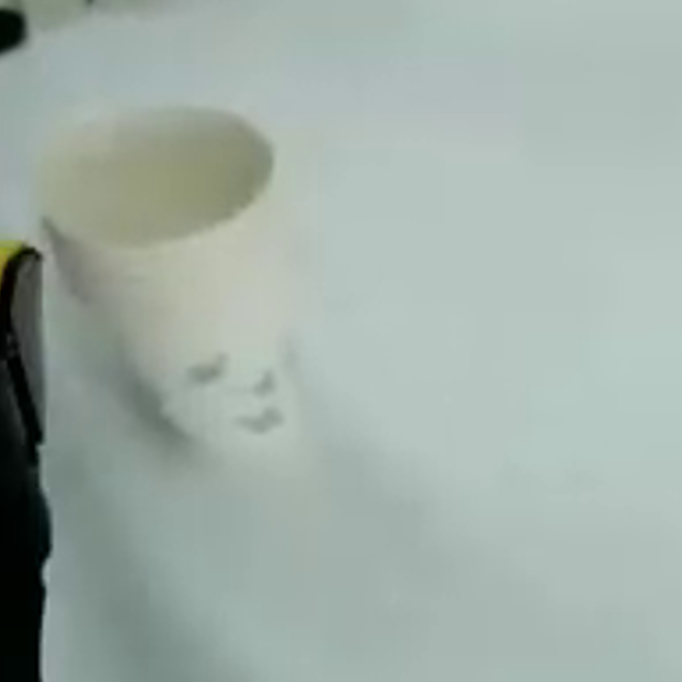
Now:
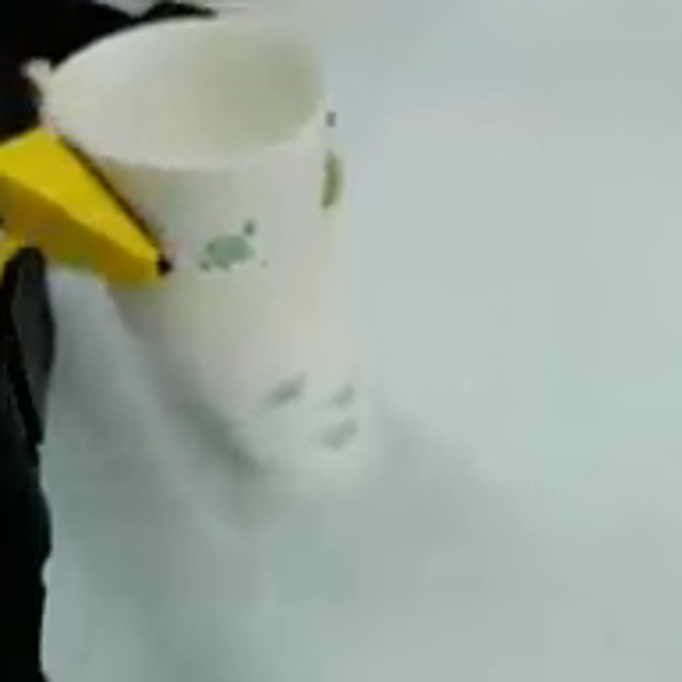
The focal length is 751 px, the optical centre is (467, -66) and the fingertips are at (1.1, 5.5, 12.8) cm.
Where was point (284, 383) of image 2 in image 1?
[204, 363]
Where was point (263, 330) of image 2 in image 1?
[183, 308]
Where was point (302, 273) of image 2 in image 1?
[234, 257]
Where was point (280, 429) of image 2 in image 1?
[205, 408]
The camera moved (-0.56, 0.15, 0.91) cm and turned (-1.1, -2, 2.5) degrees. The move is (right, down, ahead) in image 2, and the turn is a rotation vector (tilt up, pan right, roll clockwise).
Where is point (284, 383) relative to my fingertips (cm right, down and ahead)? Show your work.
Same point in image 1: (204, 363)
Lens distortion: too large to triangulate
Depth by eye ≈ 17.3 cm
Right of the camera ≈ -5.0 cm
Down from the camera ≈ 12.2 cm
From the fingertips = (right, down, depth) − fingertips = (-5.0, 12.2, 17.3) − (1.1, 5.5, 12.8) = (-6.1, 6.7, 4.5) cm
Would the fingertips close on that exact spot? no
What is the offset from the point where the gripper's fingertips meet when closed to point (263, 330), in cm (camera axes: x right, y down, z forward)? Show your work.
Same point in image 1: (183, 308)
Lens distortion: too large to triangulate
Depth by eye ≈ 16.4 cm
Right of the camera ≈ -5.1 cm
Down from the camera ≈ 9.9 cm
From the fingertips = (right, down, depth) − fingertips = (-5.1, 9.9, 16.4) − (1.1, 5.5, 12.8) = (-6.2, 4.4, 3.6) cm
Would the fingertips close on that exact spot? no
